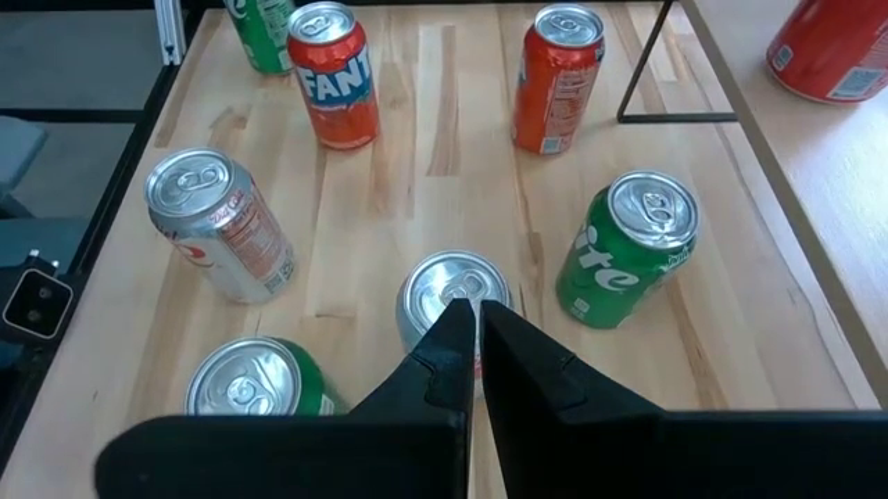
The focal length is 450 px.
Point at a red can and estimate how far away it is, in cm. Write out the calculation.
Position in the image: (328, 39)
Endpoints: (301, 86), (368, 63)
Span in pixels = √((368 - 301)² + (86 - 63)²) = 71 px
Physical span ≈ 6.0 cm
Distance from the camera = focal length · physical span / span in pixels = 450 · 6.0 / 71 = 38.0 cm
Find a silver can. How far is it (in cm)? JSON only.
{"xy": [211, 215], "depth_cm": 27.3}
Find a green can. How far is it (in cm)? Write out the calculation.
Position in the image: (636, 237)
Endpoints: (587, 212), (660, 284)
Span in pixels = √((660 - 587)² + (284 - 212)²) = 103 px
Physical span ≈ 6.1 cm
Distance from the camera = focal length · physical span / span in pixels = 450 · 6.1 / 103 = 26.7 cm
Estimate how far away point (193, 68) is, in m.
0.519
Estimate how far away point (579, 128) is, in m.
0.462
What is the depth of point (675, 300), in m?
0.362
